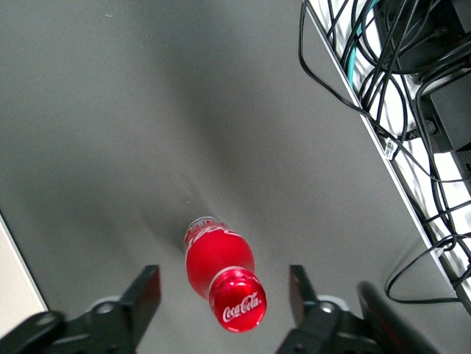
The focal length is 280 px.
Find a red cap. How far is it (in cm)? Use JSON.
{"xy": [238, 300], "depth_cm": 13.5}
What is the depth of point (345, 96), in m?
0.352
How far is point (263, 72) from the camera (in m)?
0.329
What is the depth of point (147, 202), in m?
0.292
